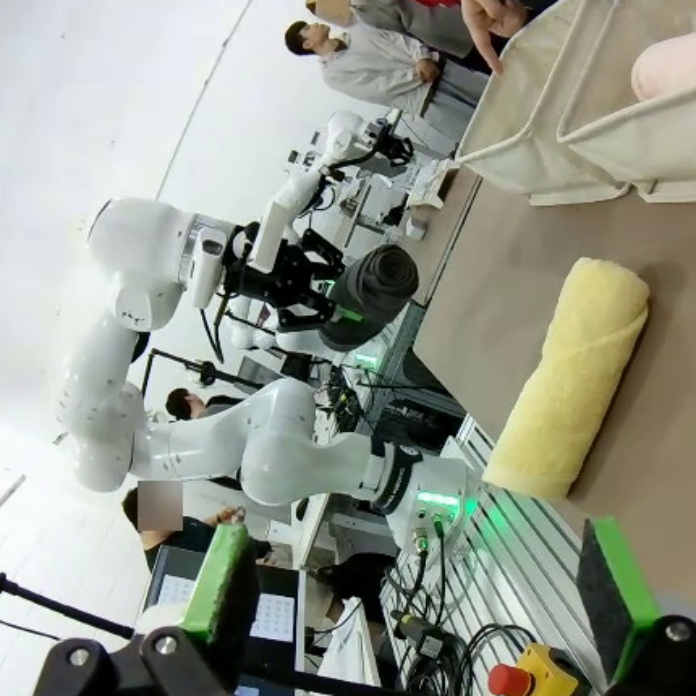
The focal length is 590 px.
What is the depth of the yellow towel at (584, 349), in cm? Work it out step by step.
Actual span: about 21.2 cm
Endpoints: (524, 493), (619, 266)
Span in pixels = sqrt((619 - 524)^2 + (493 - 266)^2) = 246 px
Distance = focal length * actual span / span in pixels = 590 * 21.2 / 246 = 50.8 cm
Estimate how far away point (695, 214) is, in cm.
47.8
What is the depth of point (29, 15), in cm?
334.7
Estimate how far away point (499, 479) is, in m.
0.51
